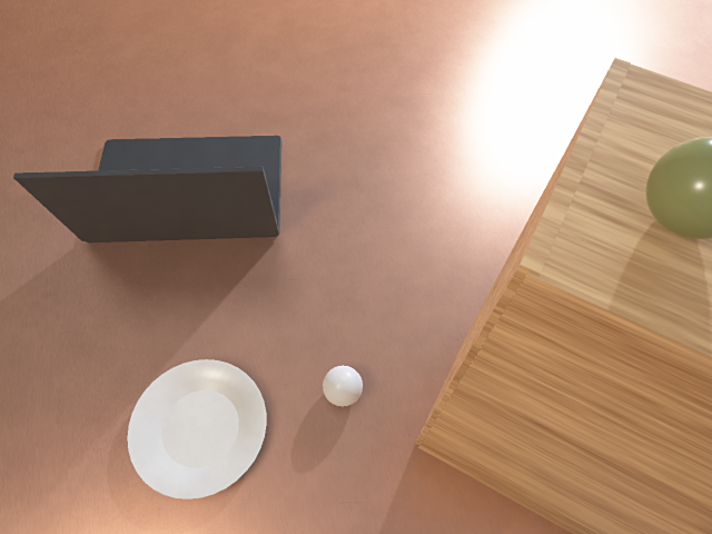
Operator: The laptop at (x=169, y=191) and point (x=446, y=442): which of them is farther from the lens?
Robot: the laptop at (x=169, y=191)
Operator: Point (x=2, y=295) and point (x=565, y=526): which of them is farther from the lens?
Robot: point (x=2, y=295)
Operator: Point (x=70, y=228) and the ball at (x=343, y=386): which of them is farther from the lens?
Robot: point (x=70, y=228)
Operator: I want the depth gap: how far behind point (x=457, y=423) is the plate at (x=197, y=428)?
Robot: 0.176 m
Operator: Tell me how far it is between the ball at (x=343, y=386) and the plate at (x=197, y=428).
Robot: 0.217 m
